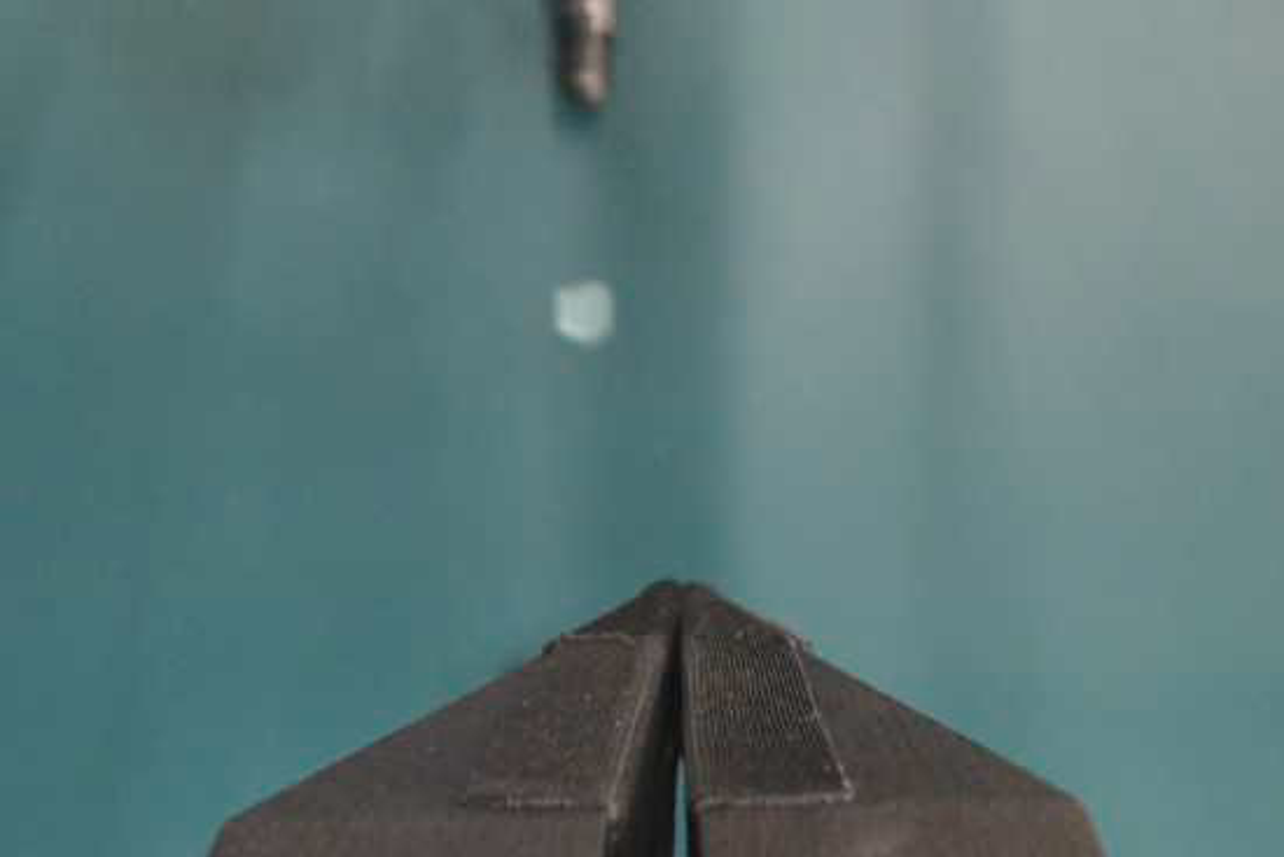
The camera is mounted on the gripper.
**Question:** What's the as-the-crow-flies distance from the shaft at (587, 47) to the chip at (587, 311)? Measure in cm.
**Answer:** around 6.9 cm

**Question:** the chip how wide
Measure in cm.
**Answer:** around 1.4 cm

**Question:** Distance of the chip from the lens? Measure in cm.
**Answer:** around 32.4 cm

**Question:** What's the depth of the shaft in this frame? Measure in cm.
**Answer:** around 34.7 cm

